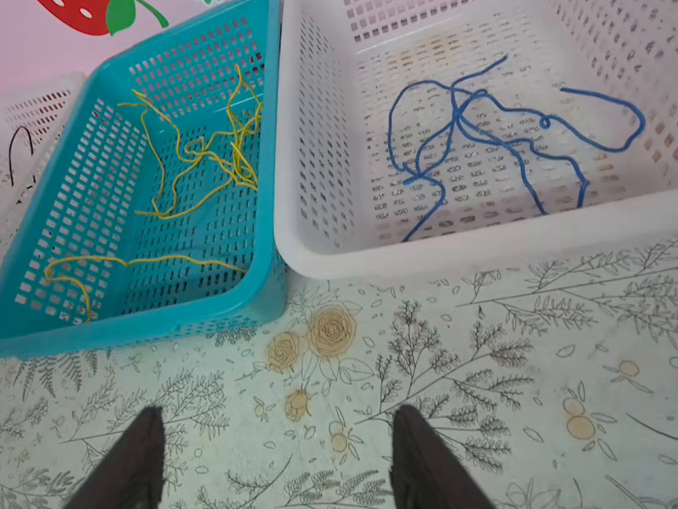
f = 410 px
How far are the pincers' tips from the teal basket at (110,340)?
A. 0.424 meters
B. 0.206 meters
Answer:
B.
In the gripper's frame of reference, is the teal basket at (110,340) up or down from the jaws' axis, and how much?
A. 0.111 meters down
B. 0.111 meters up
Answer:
A.
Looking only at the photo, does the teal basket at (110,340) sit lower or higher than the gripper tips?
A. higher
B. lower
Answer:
A.
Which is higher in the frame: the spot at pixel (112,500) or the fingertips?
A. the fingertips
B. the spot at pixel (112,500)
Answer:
A.
